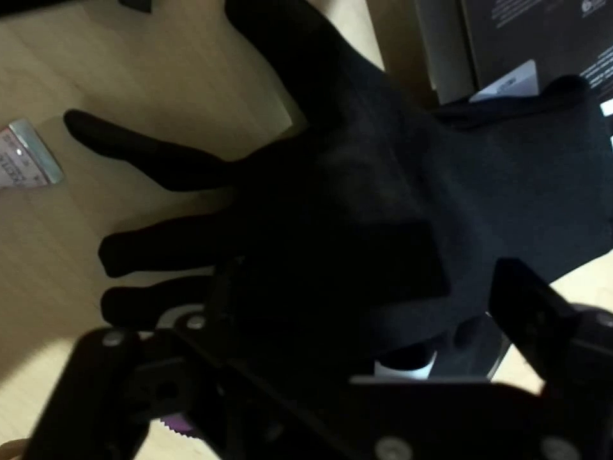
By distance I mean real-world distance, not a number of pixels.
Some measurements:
The Euclidean distance from the point at [377, 354] to the point at [214, 213] measures 9.1 cm.
The camera's distance to the point at [391, 305] comes out to 18.3 cm.
The point at [46, 371] and the point at [111, 187] differ in depth, and the closer of them is the point at [111, 187].
The point at [346, 94] and the point at [334, 42] sit about 1.9 cm from each other.
From the lens, the point at [334, 42] is about 17.4 cm away.
Relative to the camera, the point at [377, 354] sits at a depth of 19.0 cm.
From where the picture was taken, the point at [346, 94] is about 17.8 cm away.
The camera is separated from the point at [214, 213] by 20.3 cm.
